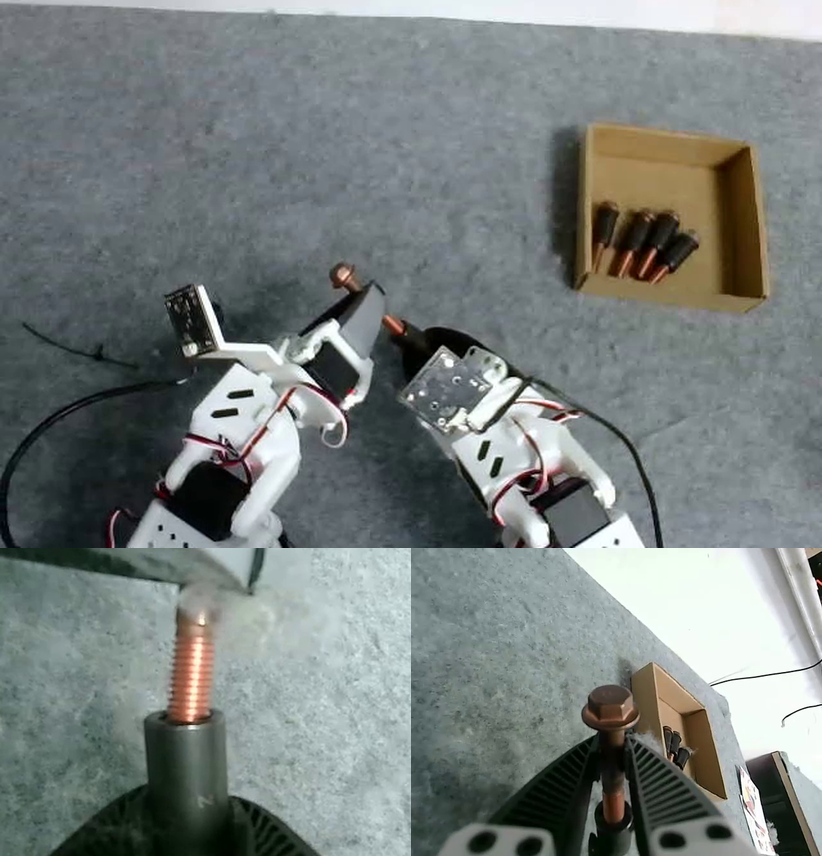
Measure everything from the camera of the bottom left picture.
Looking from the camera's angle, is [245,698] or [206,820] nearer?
[206,820]

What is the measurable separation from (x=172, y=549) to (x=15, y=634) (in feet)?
0.507

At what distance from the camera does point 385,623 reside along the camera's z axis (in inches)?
13.06

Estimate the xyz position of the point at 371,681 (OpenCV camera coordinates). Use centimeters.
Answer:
(9.9, -1.2, 29.2)

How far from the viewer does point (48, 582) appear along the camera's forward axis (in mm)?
230

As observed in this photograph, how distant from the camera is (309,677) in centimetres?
27.1

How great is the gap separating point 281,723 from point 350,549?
0.613 feet

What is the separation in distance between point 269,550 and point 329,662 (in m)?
0.087

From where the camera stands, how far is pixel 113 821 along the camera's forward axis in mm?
108

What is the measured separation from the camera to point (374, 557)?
37.4 cm

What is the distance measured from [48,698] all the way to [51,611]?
4.5 centimetres

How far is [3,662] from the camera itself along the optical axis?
0.660 ft

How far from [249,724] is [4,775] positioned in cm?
11.0

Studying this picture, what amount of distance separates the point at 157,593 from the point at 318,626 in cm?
10.3

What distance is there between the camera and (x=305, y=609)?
302 millimetres

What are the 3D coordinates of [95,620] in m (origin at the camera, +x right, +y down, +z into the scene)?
(-0.051, -0.038, 0.230)

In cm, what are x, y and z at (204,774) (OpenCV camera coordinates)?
(0.0, 1.6, 10.8)

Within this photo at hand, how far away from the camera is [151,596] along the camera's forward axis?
0.253 metres

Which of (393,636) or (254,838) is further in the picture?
(393,636)

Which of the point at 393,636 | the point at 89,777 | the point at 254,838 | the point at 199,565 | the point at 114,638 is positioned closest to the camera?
the point at 199,565

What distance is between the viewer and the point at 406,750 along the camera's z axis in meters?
0.272

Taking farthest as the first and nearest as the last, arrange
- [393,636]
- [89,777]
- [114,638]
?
[393,636], [114,638], [89,777]

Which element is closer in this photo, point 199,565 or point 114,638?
point 199,565
